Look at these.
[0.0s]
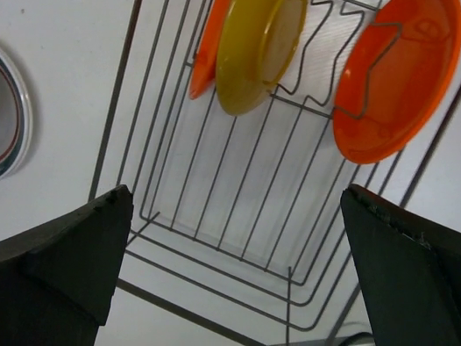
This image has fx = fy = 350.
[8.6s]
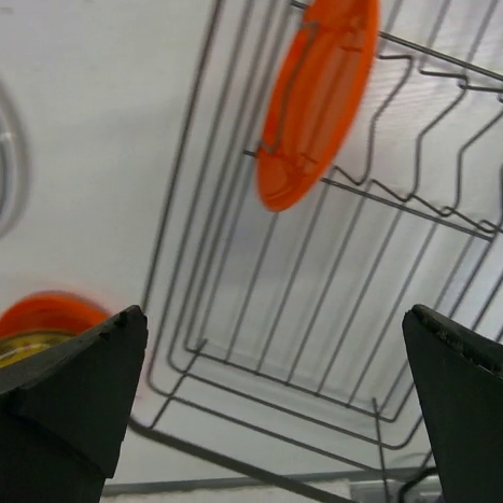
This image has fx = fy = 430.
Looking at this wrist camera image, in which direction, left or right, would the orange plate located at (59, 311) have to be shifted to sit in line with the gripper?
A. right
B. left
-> A
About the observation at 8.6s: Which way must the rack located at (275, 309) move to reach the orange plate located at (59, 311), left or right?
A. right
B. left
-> B
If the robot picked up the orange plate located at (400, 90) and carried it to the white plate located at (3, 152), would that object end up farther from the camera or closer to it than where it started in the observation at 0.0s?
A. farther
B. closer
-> A
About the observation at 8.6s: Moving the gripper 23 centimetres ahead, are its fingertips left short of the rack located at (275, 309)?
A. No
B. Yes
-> A
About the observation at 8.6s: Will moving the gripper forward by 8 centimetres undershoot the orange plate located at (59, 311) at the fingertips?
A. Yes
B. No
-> A
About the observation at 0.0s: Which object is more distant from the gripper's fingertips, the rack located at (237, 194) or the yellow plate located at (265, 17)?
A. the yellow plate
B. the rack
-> B
